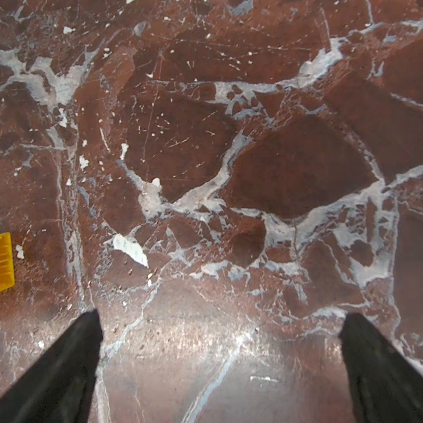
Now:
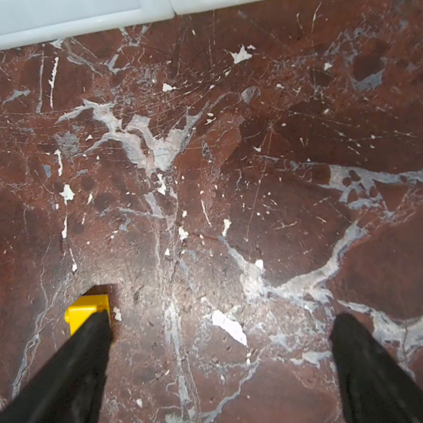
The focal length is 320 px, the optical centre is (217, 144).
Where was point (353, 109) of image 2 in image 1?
[231, 32]
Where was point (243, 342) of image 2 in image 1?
[144, 263]
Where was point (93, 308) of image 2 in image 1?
out of view
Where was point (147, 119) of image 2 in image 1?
[49, 60]
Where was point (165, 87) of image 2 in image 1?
[65, 29]
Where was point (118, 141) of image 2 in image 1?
[22, 82]
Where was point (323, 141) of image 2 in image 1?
[207, 62]
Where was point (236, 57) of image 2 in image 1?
out of view
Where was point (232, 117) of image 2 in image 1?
[126, 50]
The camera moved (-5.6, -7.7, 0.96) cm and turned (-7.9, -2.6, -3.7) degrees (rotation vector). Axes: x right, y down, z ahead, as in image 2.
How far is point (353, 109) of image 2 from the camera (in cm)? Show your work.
In image 1: (231, 32)
Lens distortion: small, but non-square pixels can throw off triangulation
Depth ~ 18.8 cm
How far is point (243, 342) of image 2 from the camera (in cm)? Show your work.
In image 1: (144, 263)
Lens distortion: small, but non-square pixels can throw off triangulation
Depth ~ 19.9 cm
